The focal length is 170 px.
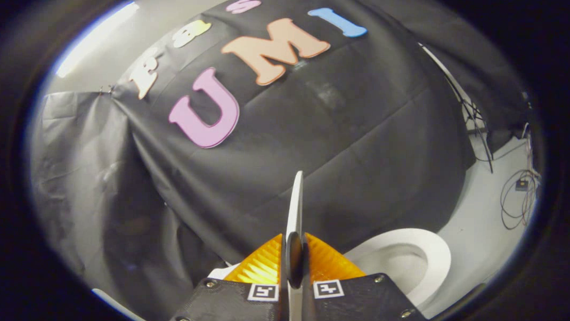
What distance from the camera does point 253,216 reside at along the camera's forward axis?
2.238ft

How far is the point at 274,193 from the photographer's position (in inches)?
26.01

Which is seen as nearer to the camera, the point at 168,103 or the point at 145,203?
the point at 145,203

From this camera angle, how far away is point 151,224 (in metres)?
0.461

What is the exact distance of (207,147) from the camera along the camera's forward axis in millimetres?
690

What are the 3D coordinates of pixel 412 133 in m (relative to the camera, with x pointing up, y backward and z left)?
(0.135, -0.557, -0.507)

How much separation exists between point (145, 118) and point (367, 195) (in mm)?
1183

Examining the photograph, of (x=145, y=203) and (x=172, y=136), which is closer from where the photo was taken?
(x=145, y=203)

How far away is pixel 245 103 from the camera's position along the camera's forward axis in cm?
63.2

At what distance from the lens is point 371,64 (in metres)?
0.550

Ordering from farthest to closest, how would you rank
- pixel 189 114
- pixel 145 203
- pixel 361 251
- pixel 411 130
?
pixel 189 114 > pixel 411 130 > pixel 145 203 > pixel 361 251

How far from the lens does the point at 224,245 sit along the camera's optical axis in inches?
23.29

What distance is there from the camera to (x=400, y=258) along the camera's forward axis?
0.297 m

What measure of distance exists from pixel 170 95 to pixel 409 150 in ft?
3.649

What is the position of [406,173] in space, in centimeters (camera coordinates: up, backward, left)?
(-5.0, -57.7, -48.4)

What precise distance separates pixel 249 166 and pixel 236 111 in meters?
0.252

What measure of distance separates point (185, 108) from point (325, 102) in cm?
60.4
